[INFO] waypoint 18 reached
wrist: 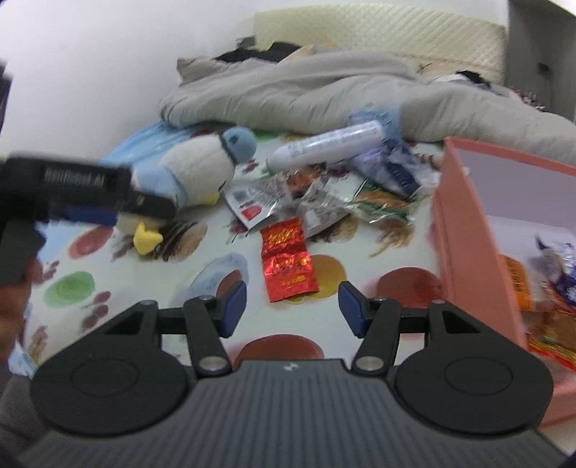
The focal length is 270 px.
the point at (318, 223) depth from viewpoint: 13.1 in
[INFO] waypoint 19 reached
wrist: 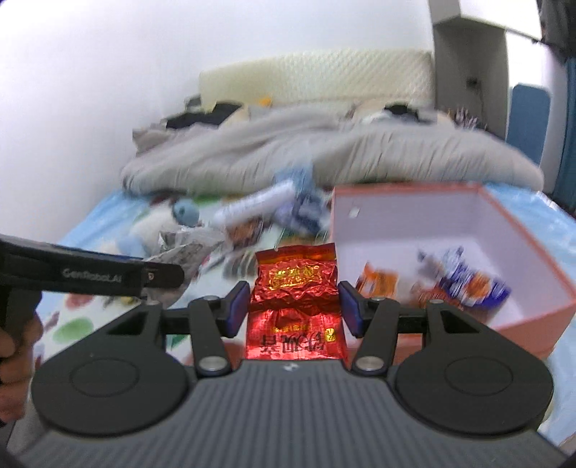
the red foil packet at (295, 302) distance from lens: 5.0 in
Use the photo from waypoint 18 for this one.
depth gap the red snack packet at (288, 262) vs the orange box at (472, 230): 4.3 in
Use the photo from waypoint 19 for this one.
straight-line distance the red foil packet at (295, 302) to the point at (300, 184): 21.7 in
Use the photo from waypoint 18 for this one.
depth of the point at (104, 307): 10.0 in
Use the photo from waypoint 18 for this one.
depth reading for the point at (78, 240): 15.0 in
